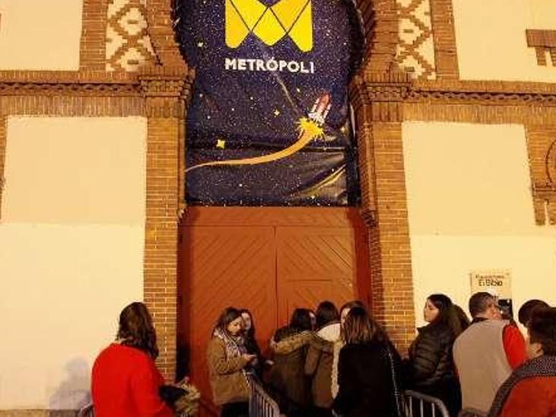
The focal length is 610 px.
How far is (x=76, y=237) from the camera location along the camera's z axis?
8545mm

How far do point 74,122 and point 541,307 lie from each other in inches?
288

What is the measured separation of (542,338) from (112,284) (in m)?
6.38

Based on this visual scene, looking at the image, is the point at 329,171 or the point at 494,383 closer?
the point at 494,383

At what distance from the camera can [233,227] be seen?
31.0 ft

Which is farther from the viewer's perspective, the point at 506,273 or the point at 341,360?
the point at 506,273

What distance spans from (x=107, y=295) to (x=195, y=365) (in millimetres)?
1686

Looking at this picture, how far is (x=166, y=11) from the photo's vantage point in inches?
367

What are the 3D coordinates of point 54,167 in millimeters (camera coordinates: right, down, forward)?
(-3270, -607, 8723)

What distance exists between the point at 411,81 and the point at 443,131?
36.3 inches

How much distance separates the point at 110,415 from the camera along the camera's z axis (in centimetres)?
380

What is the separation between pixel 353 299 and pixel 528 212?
2967 mm

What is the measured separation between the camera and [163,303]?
845 cm

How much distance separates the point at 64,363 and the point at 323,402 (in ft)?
13.5

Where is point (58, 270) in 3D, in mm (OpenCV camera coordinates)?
(-3100, 876, 8416)

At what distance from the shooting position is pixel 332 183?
32.5 ft

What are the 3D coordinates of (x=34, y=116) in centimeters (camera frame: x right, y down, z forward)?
(-362, -138, 886)

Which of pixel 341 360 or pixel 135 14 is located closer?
pixel 341 360

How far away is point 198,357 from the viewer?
8.97 metres

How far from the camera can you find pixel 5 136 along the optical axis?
872 cm

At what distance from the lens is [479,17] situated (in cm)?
1040
